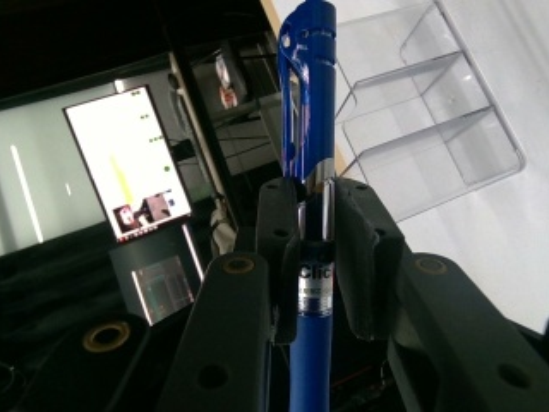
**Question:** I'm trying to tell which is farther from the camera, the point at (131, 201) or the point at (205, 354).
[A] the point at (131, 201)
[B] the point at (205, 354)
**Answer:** A

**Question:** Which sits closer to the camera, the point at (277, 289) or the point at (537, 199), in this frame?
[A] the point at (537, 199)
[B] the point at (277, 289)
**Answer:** B

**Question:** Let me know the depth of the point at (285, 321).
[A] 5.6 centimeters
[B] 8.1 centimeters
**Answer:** B

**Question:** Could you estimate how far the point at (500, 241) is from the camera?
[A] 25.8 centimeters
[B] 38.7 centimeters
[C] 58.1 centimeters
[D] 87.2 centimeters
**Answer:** A

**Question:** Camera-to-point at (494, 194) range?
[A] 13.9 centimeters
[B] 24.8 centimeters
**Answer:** B

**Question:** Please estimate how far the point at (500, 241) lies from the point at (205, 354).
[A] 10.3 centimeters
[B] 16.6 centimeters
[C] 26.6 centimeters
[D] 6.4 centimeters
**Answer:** C

